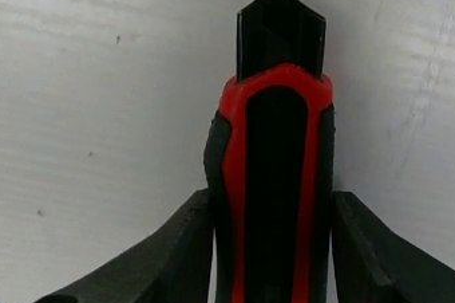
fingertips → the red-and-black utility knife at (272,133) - 3.4 centimetres
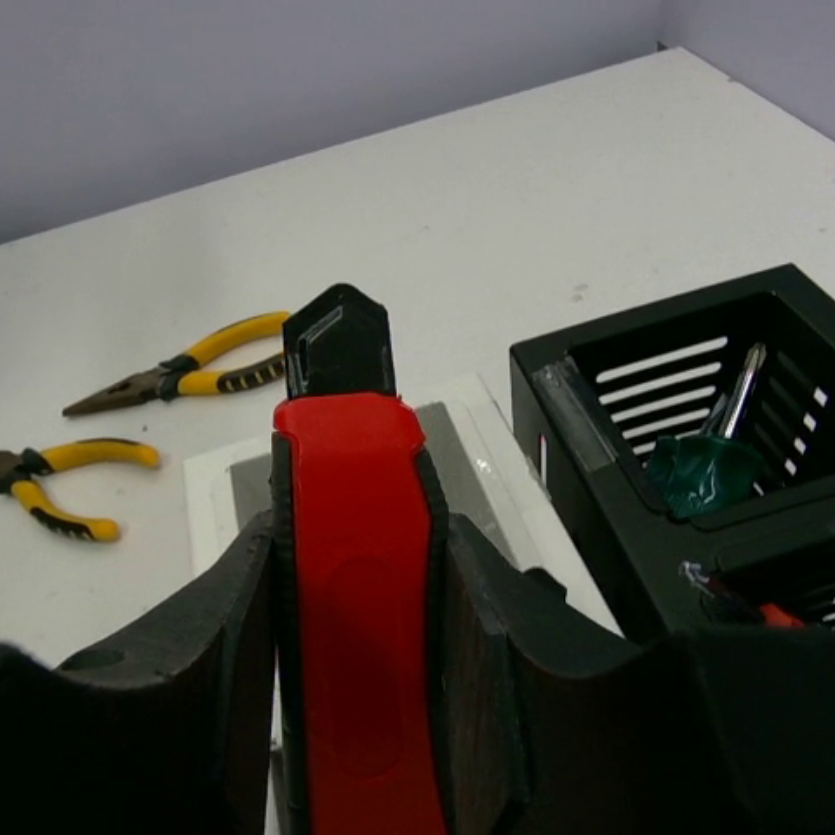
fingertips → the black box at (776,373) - 17.8 centimetres
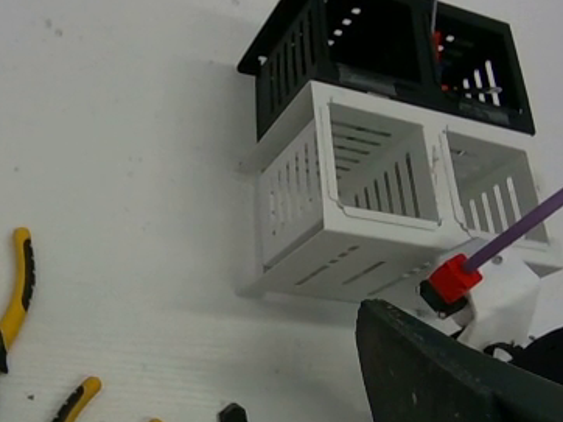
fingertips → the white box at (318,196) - 23.2 centimetres
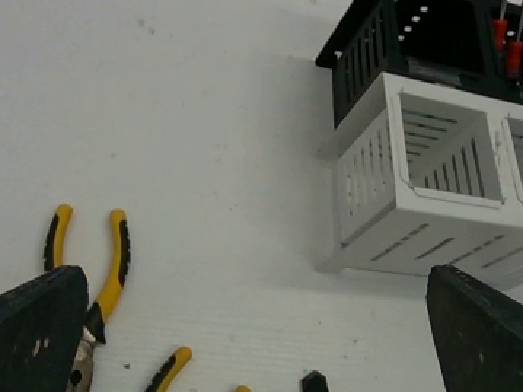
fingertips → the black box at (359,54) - 36.7 centimetres
